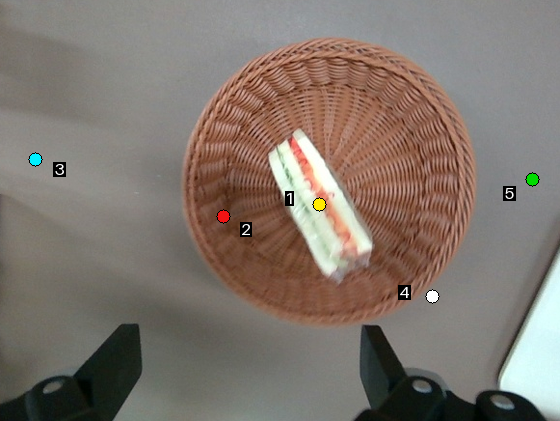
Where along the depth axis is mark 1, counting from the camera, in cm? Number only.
33.9

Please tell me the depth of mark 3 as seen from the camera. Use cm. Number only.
44.5

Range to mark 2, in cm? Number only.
42.6

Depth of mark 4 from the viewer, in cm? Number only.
45.2

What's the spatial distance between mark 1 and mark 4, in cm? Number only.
21.7

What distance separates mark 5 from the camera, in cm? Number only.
41.0

